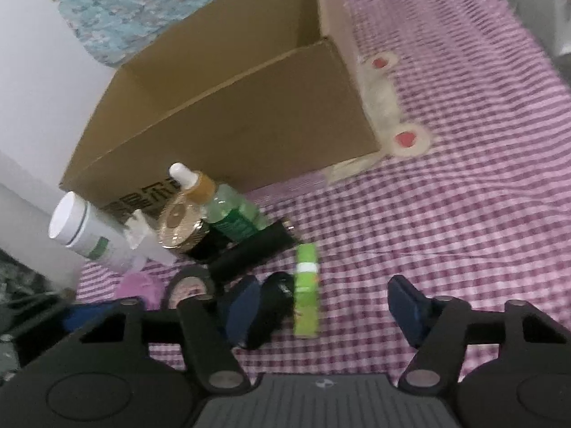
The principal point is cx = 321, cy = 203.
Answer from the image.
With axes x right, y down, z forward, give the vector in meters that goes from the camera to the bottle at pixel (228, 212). [-0.067, 0.009, 0.231]
